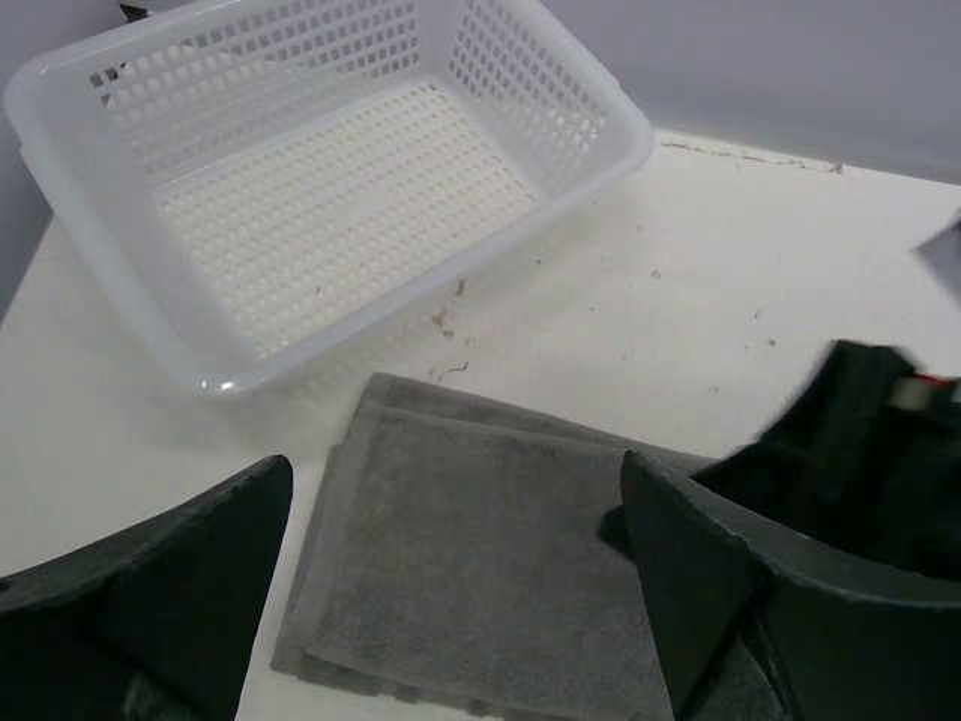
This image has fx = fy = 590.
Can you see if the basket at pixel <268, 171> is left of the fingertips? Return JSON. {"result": true}
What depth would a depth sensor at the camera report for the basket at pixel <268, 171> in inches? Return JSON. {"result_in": 18.3}
